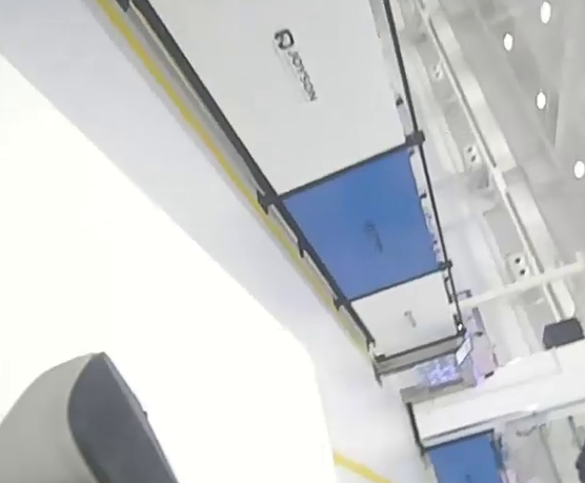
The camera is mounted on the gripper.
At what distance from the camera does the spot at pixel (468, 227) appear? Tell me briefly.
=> In camera coordinates, the spot at pixel (468, 227) has a depth of 576.1 cm.
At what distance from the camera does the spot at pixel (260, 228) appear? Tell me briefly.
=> In camera coordinates, the spot at pixel (260, 228) has a depth of 259.5 cm.
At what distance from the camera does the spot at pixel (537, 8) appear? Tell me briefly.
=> In camera coordinates, the spot at pixel (537, 8) has a depth of 550.0 cm.
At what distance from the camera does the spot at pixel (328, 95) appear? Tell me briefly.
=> In camera coordinates, the spot at pixel (328, 95) has a depth of 231.4 cm.
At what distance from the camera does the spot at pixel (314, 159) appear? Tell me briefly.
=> In camera coordinates, the spot at pixel (314, 159) has a depth of 256.3 cm.
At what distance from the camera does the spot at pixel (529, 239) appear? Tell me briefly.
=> In camera coordinates, the spot at pixel (529, 239) has a depth of 563.7 cm.
